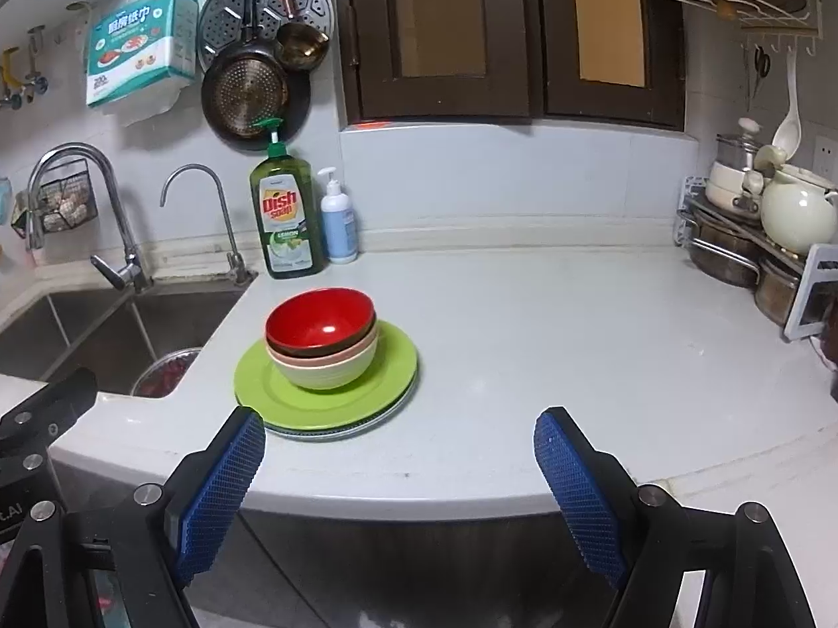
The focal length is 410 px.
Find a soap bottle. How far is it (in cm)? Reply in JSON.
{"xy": [339, 222], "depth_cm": 73.2}
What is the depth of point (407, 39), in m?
0.684
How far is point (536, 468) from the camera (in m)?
0.340
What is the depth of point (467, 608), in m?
0.479
